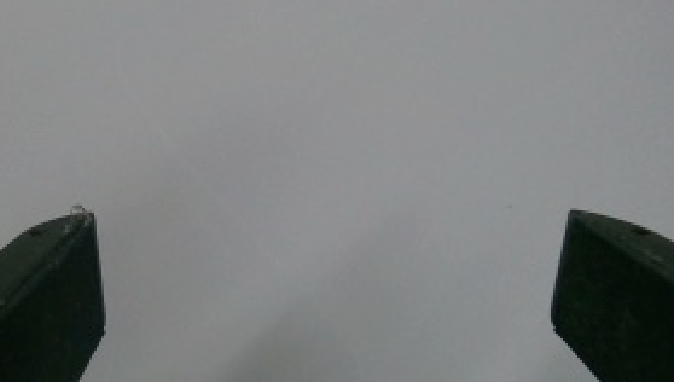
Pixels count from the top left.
**Question:** Would the spot at <216, 373> be farther from the viewpoint than the spot at <609, 228>? Yes or no?
**Answer:** yes

**Question:** What's the depth to the spot at <250, 155> (cm)? Just the number.
**Answer:** 19.1

**Question:** How far does the spot at <216, 373> sit from the spot at <609, 228> (cm)? Just the number.
**Answer:** 10.4

**Question:** What distance is there between the spot at <308, 267> and the spot at <39, 119> (cm)? Just the number.
**Answer:** 12.5

**Question:** what depth is the spot at <39, 119> at
I need it in cm. Just the number.
**Answer:** 19.7

**Question:** Compute the depth of the spot at <530, 238> in camera coordinates. I need it in cm. Just the number.
**Answer:** 17.6

**Question:** I'm checking: the spot at <6, 30> further than 10 cm from the camera? Yes or no?
**Answer:** yes

